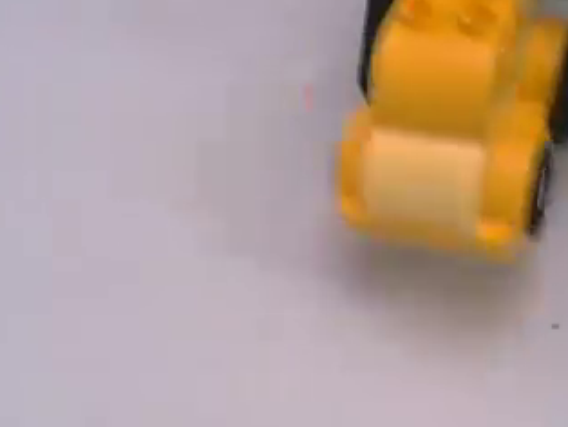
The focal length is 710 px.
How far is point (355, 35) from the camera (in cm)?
31.5
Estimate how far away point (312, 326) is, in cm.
23.0
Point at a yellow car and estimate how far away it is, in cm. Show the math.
Position in the image: (445, 154)
Edges: (370, 86), (547, 115)
Size in pixels = sqrt((547 - 370)**2 + (115 - 86)**2) = 179 px
Actual size ~ 4.9 cm
Distance from the camera = focal length * actual size / size in pixels = 710 * 4.9 / 179 = 19.4 cm
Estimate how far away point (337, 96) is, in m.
0.292
